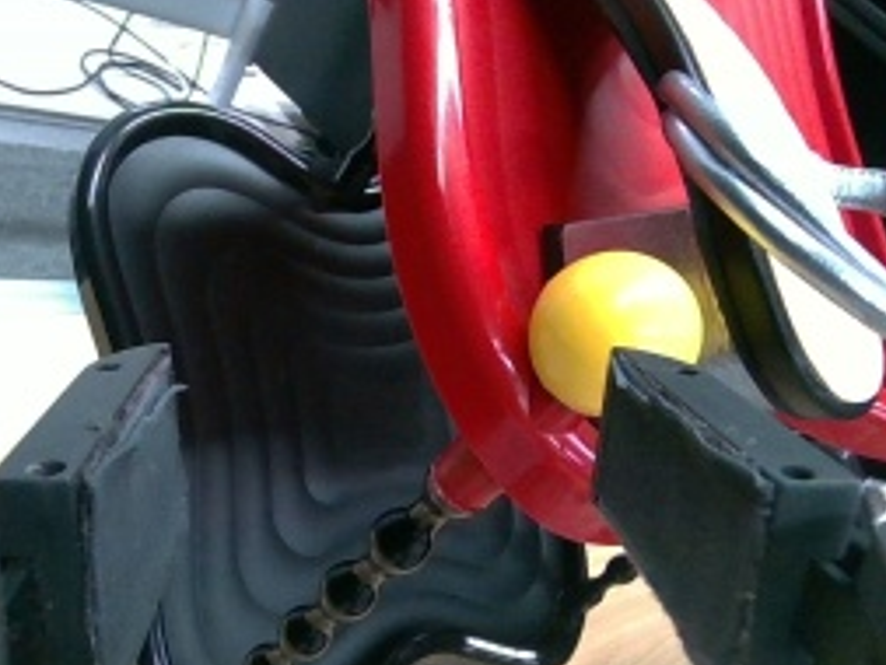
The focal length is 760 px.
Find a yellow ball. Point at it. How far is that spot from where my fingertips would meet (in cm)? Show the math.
Where the fingertips would meet: pixel (376, 380), depth ≈ 10.8 cm
Yellow ball: pixel (618, 299), depth ≈ 13.7 cm
Ahead = object depth - fingertip depth = 13.7 - 10.8 = 2.9 cm
Right of the fingertips ≈ 4.5 cm
Down from the fingertips ≈ -1.6 cm
Distance = √(ahead² + right² + down²) = √(2.9² + 4.5² + (-1.6)²) = 5.6 cm
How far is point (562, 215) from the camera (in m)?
0.190
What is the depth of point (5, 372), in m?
0.485
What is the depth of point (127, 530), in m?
0.084
